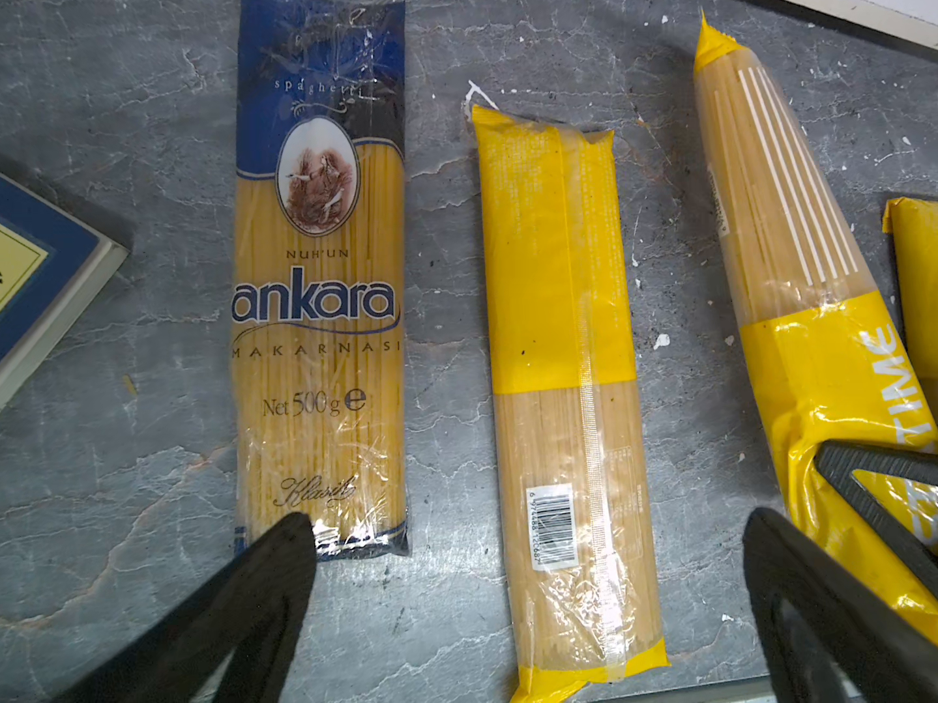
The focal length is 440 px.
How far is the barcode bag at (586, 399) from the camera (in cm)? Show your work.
Real size ≈ 8.1 cm
Opposite edges: (495, 406), (638, 396)
Size in the image = √((638 − 495)² + (406 − 396)²) = 143 px
Distance = focal length × real size / size in the image = 440 × 8.1 / 143 = 24.9 cm
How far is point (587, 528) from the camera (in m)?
0.229
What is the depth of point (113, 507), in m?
0.201
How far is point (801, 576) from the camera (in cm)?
7.6
